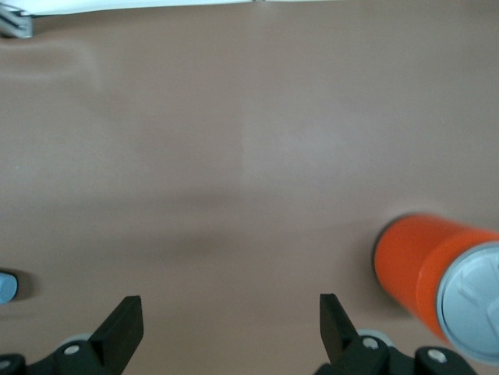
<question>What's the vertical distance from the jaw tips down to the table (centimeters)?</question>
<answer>44.0 cm</answer>
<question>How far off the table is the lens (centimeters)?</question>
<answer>59.9 cm</answer>
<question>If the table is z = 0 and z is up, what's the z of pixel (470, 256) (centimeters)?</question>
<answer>20.6 cm</answer>
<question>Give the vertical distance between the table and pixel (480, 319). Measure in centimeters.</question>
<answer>20.6 cm</answer>
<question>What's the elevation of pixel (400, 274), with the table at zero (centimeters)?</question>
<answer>11.4 cm</answer>
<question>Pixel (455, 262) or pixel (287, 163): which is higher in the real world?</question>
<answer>Pixel (455, 262)</answer>
